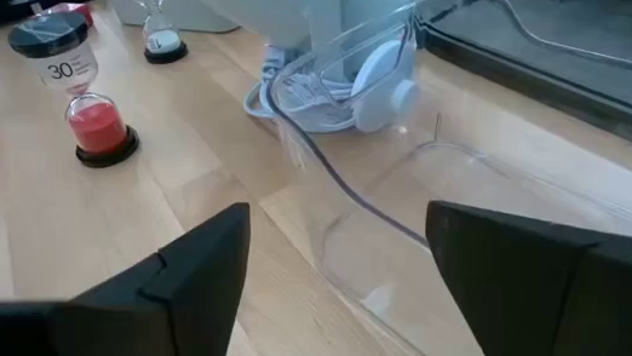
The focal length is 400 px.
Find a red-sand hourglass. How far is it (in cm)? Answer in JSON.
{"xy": [47, 38], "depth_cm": 23.7}
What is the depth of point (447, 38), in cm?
39.0
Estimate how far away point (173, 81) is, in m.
0.39
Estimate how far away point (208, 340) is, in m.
0.07
